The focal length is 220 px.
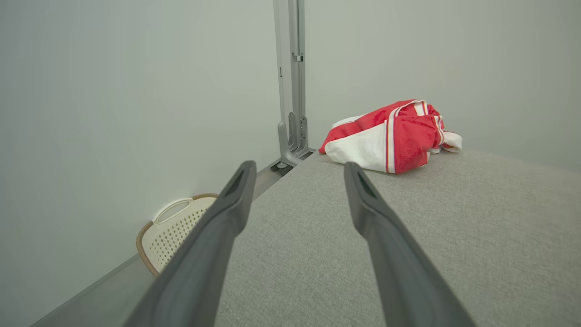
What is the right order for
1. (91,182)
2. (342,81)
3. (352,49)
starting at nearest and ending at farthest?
1. (91,182)
2. (352,49)
3. (342,81)

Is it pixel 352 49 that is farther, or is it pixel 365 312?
pixel 352 49

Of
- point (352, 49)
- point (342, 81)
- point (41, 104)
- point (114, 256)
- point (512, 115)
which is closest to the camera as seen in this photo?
point (41, 104)

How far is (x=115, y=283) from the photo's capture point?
546mm

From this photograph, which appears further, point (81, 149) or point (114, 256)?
point (114, 256)

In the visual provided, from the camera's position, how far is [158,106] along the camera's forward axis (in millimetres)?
530

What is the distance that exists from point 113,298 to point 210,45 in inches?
27.90

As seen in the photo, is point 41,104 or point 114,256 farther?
point 114,256

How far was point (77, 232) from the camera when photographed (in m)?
0.458

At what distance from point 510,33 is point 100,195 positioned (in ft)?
3.459

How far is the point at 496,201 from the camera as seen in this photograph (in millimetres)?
291

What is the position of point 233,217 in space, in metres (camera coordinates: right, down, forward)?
(-0.019, 0.021, 0.076)

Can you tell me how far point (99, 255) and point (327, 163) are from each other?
0.571 meters

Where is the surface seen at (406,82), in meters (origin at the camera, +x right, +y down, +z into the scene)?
(0.381, -0.240, 0.717)

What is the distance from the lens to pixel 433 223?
0.886 feet

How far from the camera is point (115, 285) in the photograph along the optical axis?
1.793 ft

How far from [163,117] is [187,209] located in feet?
0.921

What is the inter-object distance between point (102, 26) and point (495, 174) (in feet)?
2.465

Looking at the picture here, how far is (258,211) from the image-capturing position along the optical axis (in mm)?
333

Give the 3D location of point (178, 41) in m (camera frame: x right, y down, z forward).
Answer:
(-0.269, -0.279, 0.528)

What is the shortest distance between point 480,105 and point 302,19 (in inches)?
25.93

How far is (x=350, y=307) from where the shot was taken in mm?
206

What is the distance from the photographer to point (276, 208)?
0.332 metres
